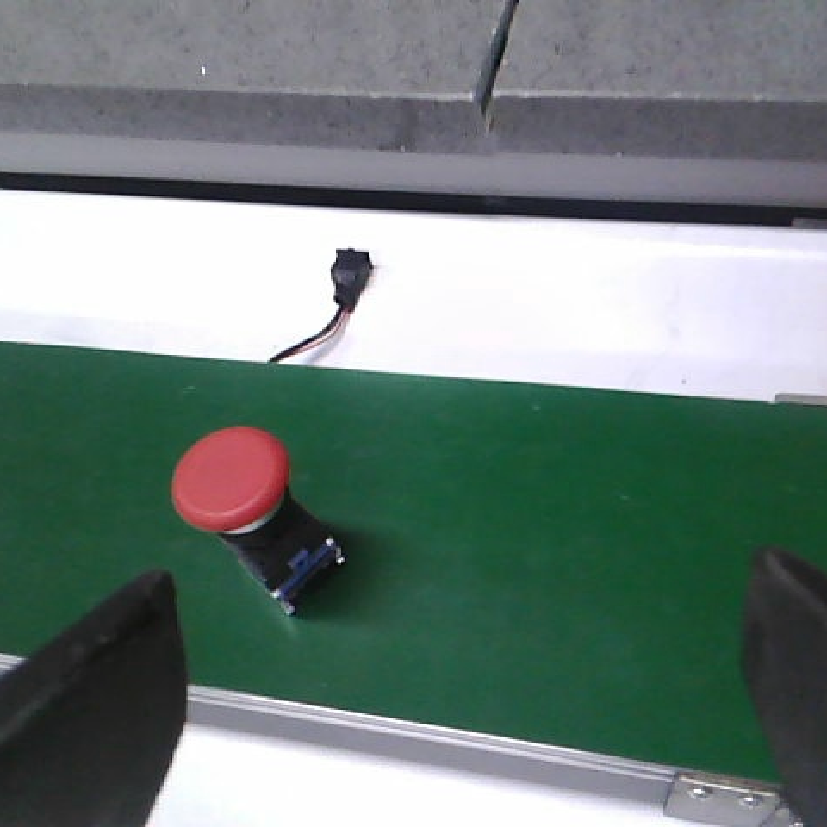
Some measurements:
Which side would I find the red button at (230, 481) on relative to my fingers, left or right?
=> Left
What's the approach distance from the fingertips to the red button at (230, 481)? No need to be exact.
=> 140 millimetres
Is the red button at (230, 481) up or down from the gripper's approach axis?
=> Down
